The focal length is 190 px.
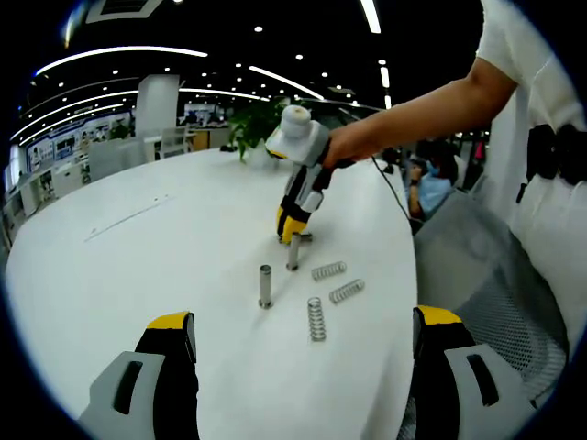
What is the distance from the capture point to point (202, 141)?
403.7 cm

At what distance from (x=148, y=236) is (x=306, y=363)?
13.45 inches

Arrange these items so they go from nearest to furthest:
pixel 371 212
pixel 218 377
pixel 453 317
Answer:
pixel 453 317, pixel 218 377, pixel 371 212

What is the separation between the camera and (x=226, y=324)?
18.2 cm

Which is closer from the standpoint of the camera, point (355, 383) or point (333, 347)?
point (355, 383)

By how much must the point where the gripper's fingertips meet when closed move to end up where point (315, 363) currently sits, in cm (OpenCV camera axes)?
(1.2, 8.1, 4.1)

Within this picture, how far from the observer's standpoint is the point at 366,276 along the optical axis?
0.927 feet

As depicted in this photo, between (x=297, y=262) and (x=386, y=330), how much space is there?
0.16 m

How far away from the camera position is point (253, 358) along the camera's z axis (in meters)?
0.15

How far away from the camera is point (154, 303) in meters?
0.18

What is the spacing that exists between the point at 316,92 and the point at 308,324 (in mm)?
6592

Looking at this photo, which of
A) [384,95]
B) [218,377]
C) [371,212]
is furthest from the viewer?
[384,95]

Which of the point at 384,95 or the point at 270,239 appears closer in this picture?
the point at 270,239

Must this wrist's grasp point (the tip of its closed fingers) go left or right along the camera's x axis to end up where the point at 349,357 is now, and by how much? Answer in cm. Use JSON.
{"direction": "right", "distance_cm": 4.8}

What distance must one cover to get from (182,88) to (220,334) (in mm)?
6606

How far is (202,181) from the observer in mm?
572

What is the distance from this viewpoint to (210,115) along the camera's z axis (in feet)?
16.95

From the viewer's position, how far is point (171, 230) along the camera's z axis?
314 mm

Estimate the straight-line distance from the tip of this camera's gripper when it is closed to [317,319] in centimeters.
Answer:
10.5

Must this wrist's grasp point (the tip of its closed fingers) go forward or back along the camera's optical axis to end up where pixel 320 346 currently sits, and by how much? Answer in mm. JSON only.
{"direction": "forward", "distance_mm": 60}

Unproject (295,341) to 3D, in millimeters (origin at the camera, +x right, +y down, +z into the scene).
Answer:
(-5, 125, 178)

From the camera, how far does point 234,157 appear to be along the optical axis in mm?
931

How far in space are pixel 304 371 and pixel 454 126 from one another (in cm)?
36.6

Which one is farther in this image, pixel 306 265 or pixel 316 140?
pixel 306 265

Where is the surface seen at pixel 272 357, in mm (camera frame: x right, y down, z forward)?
(-27, 133, 157)

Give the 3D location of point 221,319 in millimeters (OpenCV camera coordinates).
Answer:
(-89, 108, 186)

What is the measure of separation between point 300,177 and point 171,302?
0.877 ft
